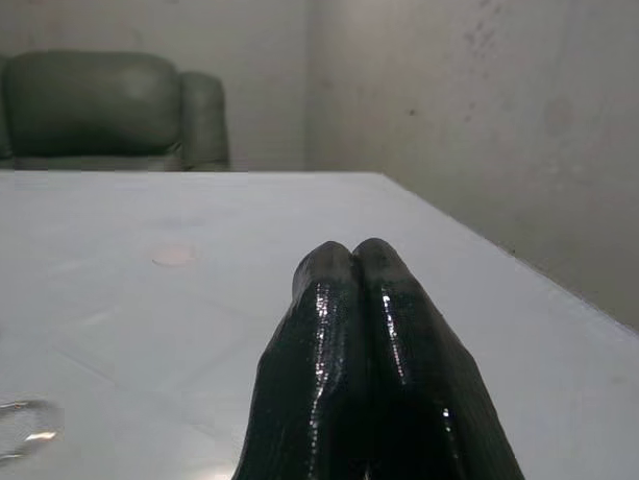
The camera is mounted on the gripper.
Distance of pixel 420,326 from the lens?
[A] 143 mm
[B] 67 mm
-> B
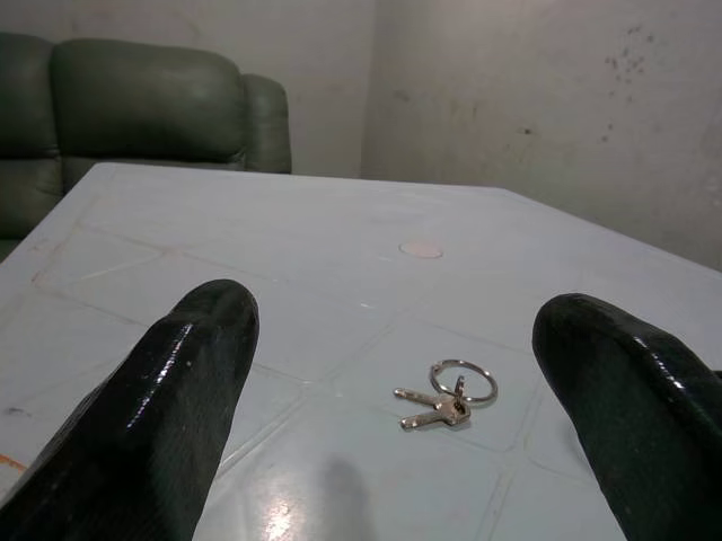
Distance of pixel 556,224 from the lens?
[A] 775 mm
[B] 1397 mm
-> A
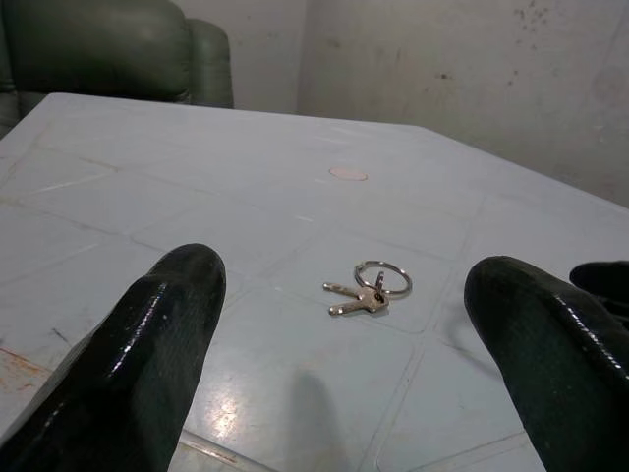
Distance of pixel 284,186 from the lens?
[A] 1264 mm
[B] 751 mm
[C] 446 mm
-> C
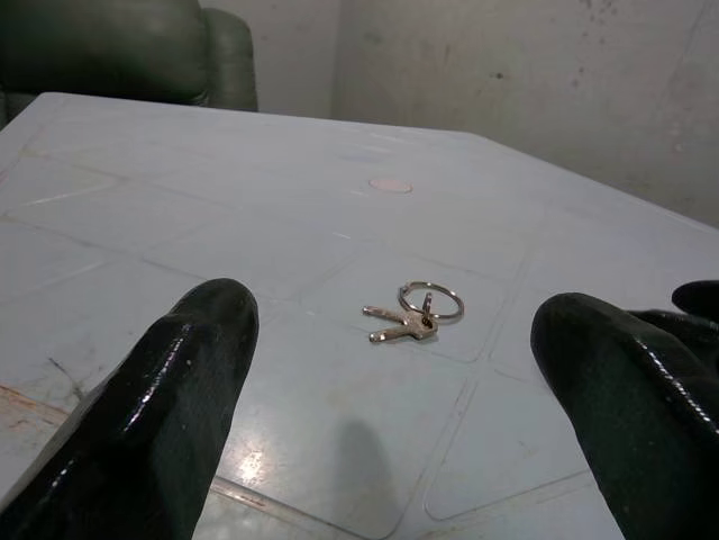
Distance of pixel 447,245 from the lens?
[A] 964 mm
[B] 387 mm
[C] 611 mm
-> B
